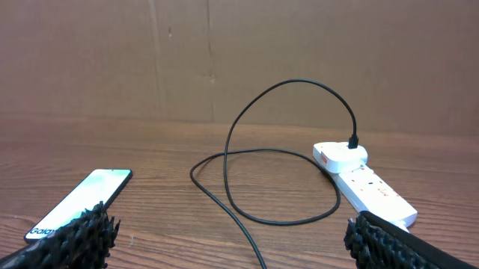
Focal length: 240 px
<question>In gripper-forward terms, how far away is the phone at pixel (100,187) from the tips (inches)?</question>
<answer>approximately 9.9 in</answer>
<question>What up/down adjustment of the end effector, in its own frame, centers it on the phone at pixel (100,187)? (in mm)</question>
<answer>174 mm down</answer>
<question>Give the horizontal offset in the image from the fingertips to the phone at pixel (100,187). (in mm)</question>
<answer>226 mm to the left</answer>
